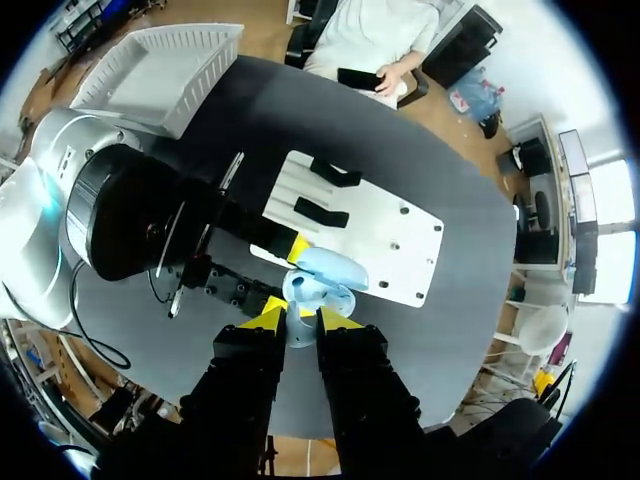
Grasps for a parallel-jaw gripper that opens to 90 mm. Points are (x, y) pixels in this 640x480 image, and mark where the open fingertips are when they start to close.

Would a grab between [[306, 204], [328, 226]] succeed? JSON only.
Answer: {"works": false, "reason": "too_narrow"}

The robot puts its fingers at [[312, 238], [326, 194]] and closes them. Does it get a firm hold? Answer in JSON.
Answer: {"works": true}

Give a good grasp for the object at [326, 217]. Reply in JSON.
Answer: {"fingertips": [[312, 230], [322, 201]]}

